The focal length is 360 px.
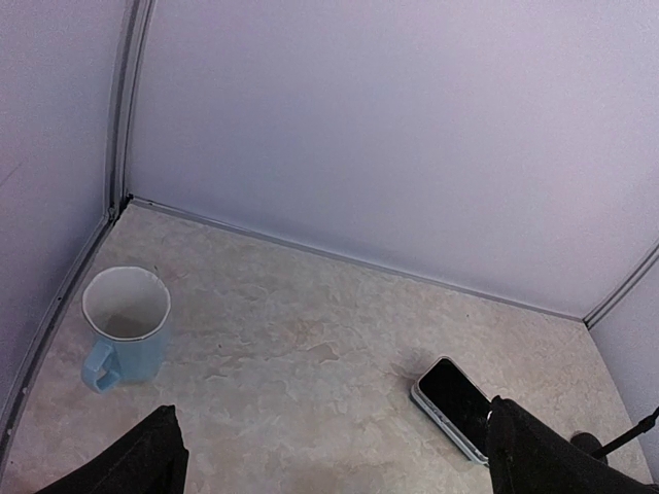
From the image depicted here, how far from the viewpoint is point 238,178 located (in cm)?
54.0

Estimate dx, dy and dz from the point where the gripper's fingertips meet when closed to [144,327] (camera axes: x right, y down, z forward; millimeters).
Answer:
(-194, 32, 245)

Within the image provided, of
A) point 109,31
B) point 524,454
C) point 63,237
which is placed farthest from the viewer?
point 63,237

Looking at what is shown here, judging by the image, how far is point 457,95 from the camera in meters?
0.467

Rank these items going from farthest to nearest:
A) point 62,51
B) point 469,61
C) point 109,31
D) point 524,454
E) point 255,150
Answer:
point 255,150 → point 469,61 → point 109,31 → point 62,51 → point 524,454

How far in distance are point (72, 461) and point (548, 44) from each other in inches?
30.37

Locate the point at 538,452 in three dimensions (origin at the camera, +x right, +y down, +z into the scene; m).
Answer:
(0.048, 0.047, 0.065)

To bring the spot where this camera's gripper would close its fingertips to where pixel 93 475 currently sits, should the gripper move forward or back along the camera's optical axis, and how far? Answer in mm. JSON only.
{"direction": "back", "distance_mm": 40}

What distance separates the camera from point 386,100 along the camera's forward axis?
0.471 metres

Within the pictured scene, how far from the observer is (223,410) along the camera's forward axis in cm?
35.5

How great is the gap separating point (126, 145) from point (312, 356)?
16.04 inches

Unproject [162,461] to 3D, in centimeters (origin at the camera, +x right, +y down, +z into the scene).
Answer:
(-4.6, 5.8, 8.0)

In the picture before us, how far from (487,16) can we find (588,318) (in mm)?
870

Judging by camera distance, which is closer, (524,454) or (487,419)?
(524,454)

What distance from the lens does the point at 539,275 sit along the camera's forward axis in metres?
0.713

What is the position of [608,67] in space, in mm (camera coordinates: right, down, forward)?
(454, -295, 420)

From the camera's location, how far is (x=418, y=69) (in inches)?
17.39

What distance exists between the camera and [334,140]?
19.98 inches

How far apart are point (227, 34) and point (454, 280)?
1.943 feet

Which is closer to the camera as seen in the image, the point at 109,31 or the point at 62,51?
the point at 62,51

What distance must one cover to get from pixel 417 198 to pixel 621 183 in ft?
1.483

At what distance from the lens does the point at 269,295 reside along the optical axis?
0.502m

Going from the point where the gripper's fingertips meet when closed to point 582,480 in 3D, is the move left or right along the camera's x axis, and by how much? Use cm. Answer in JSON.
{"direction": "right", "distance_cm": 4.8}

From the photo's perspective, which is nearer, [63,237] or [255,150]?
[63,237]

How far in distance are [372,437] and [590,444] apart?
44.9cm

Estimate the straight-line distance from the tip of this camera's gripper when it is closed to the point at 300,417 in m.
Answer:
0.323

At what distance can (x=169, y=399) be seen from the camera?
0.337 m
